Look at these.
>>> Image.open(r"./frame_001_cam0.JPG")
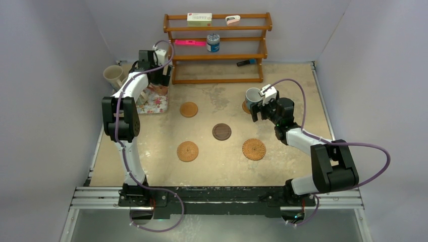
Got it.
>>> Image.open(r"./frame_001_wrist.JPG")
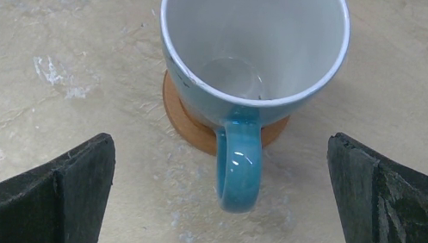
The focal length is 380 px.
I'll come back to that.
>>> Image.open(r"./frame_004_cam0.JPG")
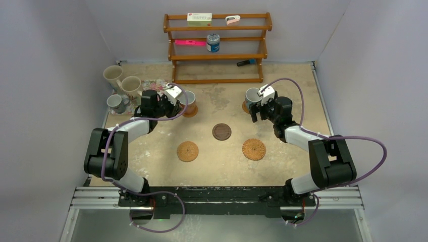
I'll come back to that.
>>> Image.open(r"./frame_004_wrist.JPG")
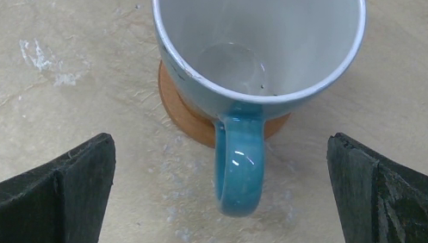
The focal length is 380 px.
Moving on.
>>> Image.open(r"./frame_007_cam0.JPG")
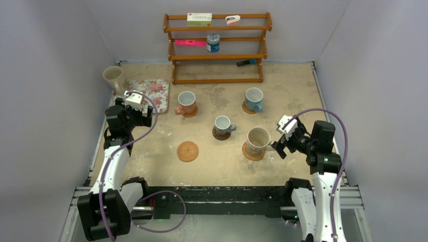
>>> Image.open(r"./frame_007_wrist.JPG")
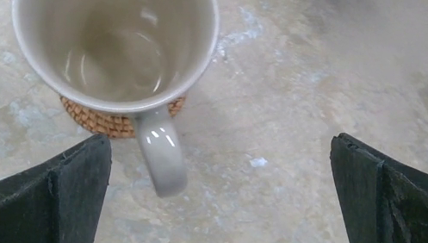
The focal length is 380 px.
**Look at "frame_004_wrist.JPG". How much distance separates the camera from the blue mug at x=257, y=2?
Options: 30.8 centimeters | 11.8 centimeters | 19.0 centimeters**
19.0 centimeters

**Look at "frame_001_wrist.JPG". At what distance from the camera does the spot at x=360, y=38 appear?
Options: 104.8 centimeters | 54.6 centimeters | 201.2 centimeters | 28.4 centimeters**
28.4 centimeters

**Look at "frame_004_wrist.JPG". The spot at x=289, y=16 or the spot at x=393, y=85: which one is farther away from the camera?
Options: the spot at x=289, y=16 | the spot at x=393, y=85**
the spot at x=393, y=85

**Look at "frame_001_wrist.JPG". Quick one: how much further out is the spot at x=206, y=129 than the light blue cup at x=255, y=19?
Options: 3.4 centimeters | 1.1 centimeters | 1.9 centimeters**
3.4 centimeters

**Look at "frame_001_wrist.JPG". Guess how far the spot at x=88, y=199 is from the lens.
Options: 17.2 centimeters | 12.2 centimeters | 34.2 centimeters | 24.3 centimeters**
12.2 centimeters

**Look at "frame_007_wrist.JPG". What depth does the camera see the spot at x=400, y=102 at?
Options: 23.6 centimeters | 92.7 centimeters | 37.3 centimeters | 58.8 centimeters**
37.3 centimeters

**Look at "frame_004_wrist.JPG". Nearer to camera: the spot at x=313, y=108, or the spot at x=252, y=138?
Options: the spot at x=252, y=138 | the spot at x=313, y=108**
the spot at x=252, y=138

